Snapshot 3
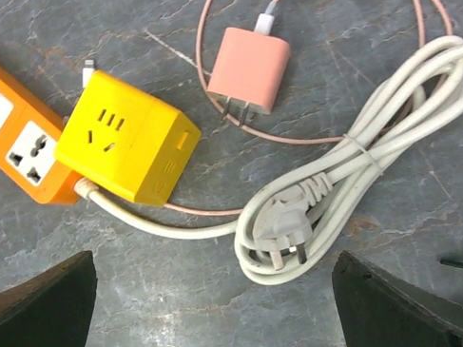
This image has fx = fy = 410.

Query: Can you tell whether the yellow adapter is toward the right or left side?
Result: Left
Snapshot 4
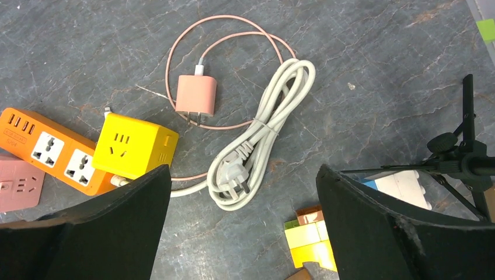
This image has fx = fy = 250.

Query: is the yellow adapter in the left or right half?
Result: Left
